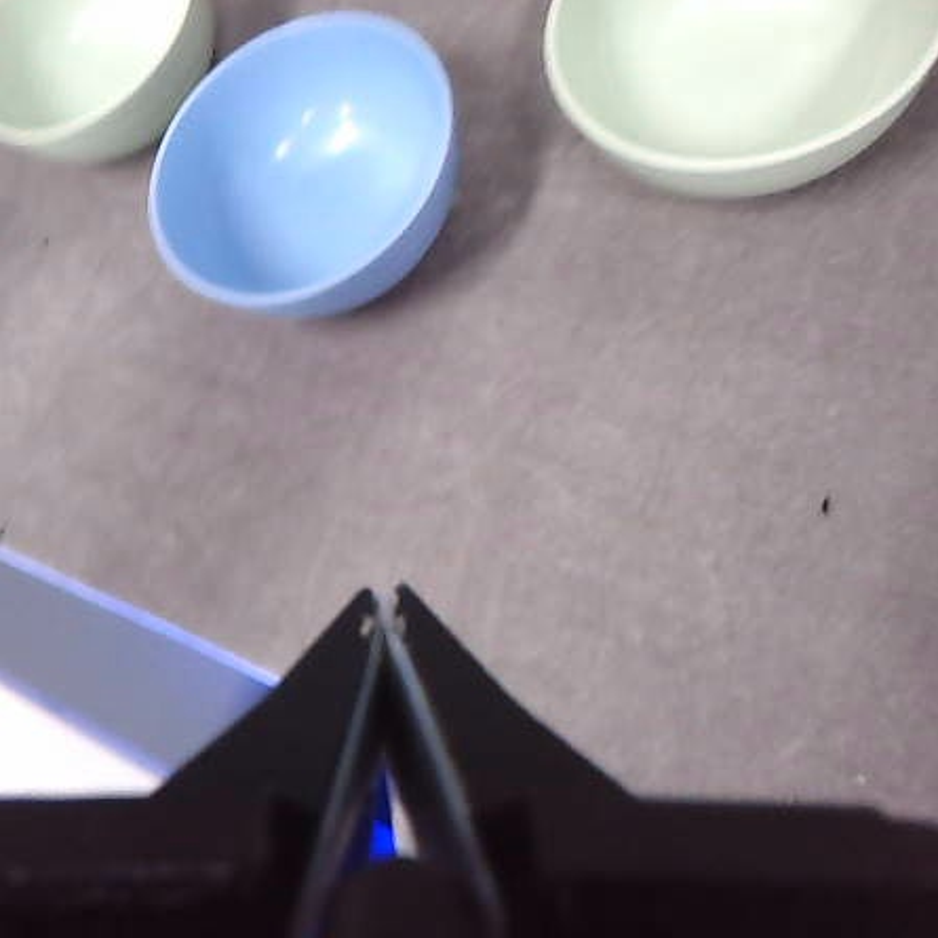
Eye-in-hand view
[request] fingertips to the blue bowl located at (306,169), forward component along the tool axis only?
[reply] 13.5 inches
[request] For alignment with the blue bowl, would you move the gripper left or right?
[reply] left
